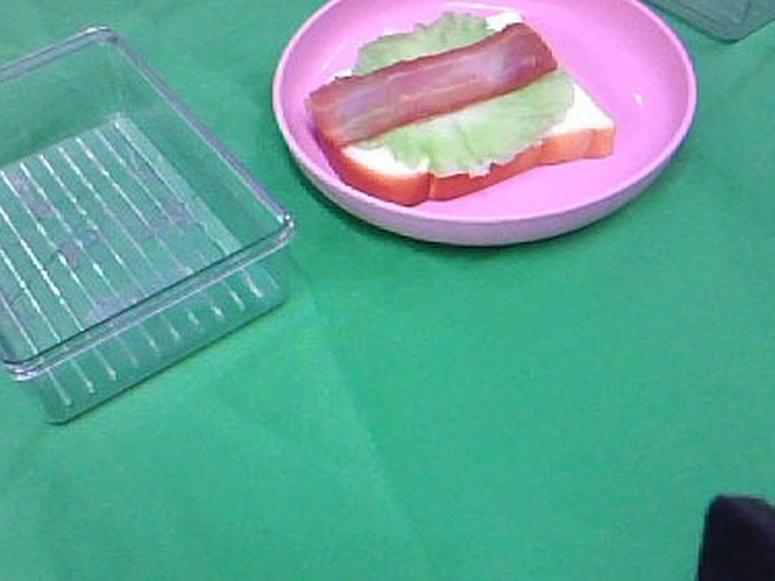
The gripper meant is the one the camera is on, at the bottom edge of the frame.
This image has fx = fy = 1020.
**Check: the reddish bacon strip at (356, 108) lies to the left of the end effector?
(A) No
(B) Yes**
A

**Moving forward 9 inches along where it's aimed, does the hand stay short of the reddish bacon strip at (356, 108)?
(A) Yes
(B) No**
A

